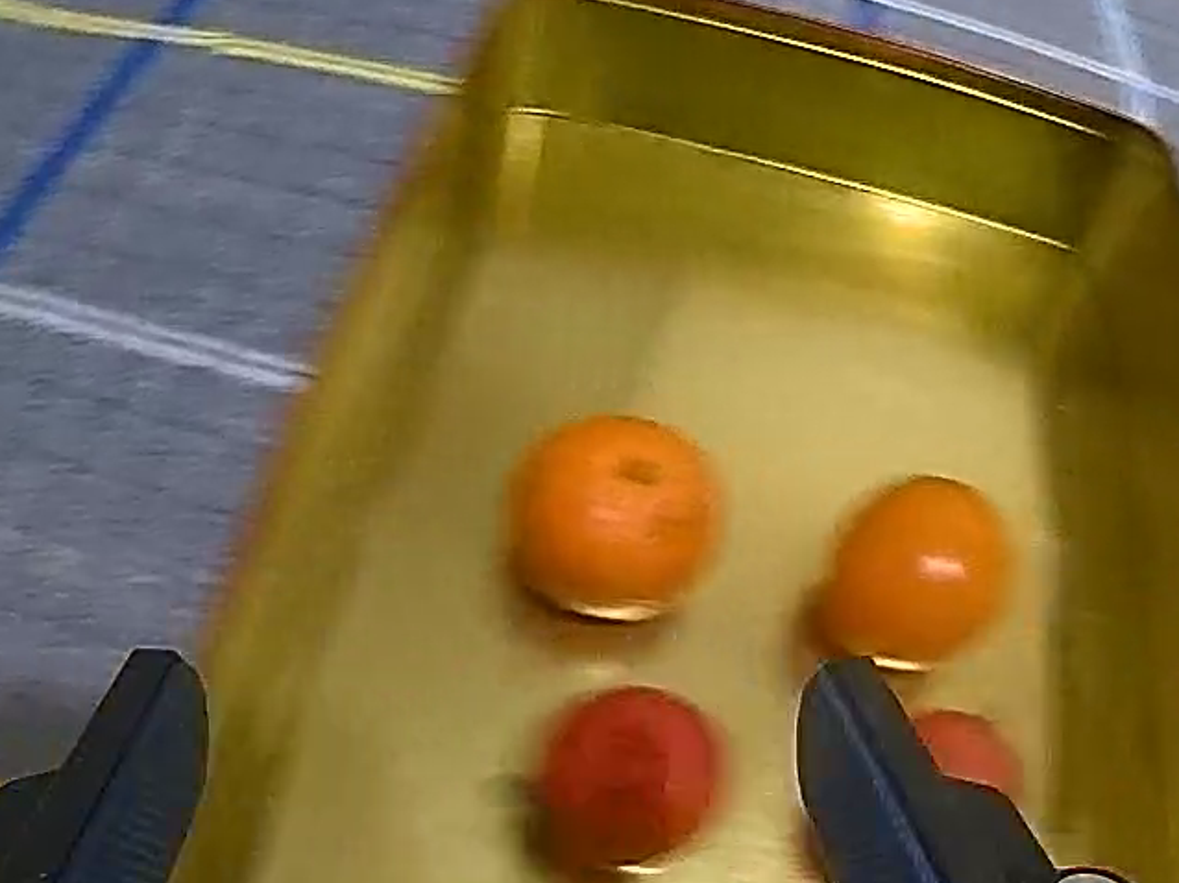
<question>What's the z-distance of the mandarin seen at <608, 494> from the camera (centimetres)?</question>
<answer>19.6 cm</answer>
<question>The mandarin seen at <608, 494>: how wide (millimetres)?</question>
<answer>37 mm</answer>
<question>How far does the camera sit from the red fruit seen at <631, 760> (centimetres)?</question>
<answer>16.8 cm</answer>
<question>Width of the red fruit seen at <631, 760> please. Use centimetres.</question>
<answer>3.0 cm</answer>
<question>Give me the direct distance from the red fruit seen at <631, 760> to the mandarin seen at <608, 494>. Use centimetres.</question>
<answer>4.8 cm</answer>
